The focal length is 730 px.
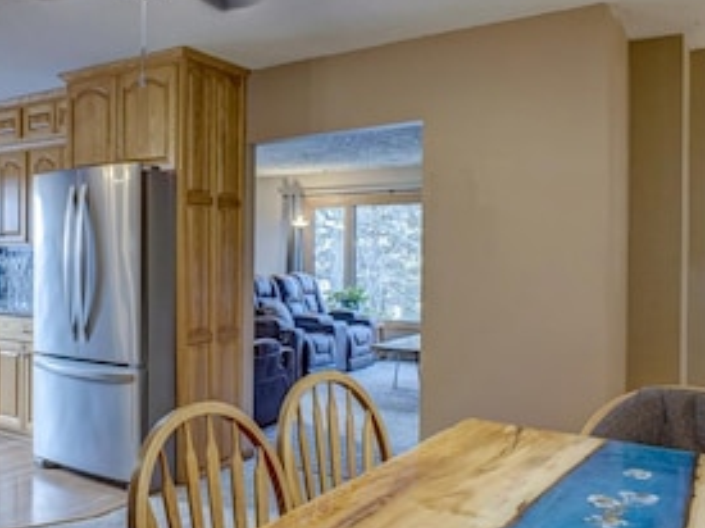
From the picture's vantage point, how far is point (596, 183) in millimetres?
3395

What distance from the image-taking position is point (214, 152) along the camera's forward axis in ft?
13.4

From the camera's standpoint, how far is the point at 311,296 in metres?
8.69

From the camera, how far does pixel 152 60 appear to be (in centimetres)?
389

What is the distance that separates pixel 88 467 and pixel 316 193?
6395 millimetres

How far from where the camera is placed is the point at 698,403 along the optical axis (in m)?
2.26

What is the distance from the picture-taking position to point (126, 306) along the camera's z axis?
371cm

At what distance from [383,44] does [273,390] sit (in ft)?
9.19

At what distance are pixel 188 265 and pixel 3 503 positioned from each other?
1554mm

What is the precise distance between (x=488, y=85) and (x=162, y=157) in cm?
168

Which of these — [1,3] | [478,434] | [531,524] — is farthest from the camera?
[1,3]

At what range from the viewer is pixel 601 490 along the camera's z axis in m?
1.66

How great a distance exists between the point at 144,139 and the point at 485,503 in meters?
3.01

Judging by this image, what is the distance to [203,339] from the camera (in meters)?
4.05

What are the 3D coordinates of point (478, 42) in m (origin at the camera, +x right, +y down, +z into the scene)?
(0.55, -1.05, 3.62)

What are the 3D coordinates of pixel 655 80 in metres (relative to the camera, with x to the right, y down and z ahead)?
(1.46, -0.92, 4.01)

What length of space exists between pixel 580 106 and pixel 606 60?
22cm

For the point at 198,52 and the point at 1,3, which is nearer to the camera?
the point at 1,3

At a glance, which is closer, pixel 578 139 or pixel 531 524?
pixel 531 524

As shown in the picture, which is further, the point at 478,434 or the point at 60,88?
the point at 60,88

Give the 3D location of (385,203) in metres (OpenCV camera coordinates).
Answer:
(0.34, -0.76, 9.45)

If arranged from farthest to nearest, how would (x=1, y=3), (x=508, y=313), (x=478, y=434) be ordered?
(x=508, y=313) > (x=1, y=3) > (x=478, y=434)

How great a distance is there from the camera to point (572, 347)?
3439 millimetres
